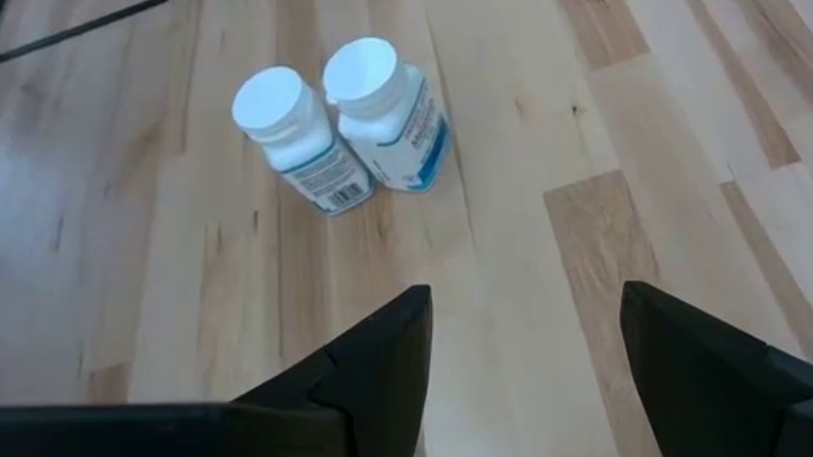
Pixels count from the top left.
End to end, the white bottle near [278, 111] spans about 3.5 inches.
The estimated width of the white bottle near [278, 111] is 1.5 inches.
